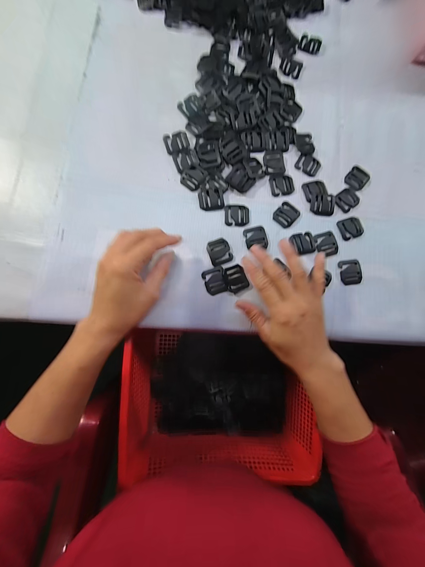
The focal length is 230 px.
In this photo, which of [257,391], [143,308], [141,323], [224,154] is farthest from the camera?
[257,391]

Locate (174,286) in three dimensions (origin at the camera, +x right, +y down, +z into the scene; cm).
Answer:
(-5.0, 0.5, 30.7)

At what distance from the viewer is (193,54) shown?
36.5 cm

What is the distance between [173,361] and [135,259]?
0.833 feet

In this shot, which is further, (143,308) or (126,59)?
(126,59)

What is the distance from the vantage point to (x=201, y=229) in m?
0.33

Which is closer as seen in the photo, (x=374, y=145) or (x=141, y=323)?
(x=141, y=323)

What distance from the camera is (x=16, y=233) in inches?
12.21

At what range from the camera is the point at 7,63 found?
345mm

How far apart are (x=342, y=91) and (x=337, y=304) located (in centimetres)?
33.6

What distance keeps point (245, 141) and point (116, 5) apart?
30.9cm

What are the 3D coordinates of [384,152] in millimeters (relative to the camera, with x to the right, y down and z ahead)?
(267, -204, 362)

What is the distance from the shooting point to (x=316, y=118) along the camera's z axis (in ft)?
1.19

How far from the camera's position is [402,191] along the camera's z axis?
13.92 inches

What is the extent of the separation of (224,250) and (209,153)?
0.15m

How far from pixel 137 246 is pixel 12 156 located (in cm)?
25.9

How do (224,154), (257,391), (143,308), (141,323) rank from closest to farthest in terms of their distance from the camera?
(143,308), (141,323), (224,154), (257,391)

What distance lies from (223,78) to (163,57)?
0.336ft

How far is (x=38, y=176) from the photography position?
322mm

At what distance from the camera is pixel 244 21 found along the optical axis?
0.37 metres

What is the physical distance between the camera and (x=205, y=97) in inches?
13.84

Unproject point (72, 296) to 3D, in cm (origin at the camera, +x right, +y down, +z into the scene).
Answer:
(-18.3, 1.7, 30.3)

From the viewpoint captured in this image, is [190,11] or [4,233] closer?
[4,233]
